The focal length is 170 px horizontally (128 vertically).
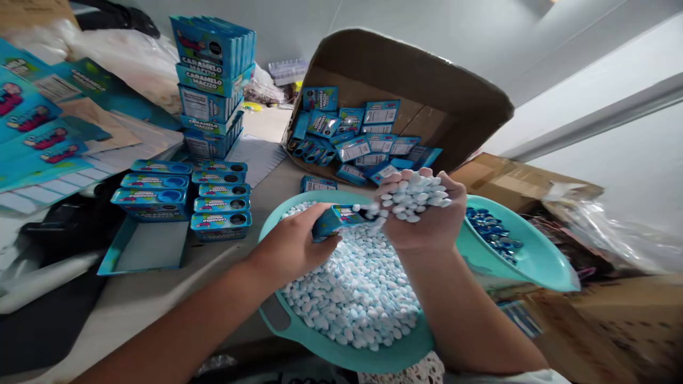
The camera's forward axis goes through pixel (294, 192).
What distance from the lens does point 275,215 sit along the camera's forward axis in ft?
0.87

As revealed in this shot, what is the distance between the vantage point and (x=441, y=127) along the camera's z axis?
1.757ft

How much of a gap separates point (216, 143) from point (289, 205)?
24.8 centimetres

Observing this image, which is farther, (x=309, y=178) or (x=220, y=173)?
(x=309, y=178)

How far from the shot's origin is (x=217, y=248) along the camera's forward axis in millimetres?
306

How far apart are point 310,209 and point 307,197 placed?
11.0cm

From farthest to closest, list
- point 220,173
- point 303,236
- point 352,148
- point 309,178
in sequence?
1. point 352,148
2. point 309,178
3. point 220,173
4. point 303,236

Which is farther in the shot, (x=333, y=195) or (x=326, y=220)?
(x=333, y=195)

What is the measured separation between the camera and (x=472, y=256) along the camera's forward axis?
16.69 inches

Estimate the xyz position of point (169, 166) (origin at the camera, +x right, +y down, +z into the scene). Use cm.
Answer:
(-21.2, -5.8, 28.7)

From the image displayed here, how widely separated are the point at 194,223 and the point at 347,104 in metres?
0.58

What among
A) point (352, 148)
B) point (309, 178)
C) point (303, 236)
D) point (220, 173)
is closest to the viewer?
point (303, 236)

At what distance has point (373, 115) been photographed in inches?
20.18

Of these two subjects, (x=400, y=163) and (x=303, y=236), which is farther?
(x=400, y=163)

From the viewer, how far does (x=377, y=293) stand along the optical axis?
255 mm

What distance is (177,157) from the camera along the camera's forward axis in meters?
0.38

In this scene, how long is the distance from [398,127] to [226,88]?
54.8 centimetres

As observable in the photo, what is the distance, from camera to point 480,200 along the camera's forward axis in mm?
539

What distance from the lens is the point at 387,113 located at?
0.51 metres

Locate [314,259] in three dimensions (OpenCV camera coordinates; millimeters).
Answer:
(20, 95, 182)

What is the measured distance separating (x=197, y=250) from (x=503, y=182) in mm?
1650

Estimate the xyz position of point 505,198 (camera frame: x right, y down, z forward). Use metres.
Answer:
(1.304, 0.049, 1.052)

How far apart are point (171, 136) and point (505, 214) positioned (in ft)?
3.12
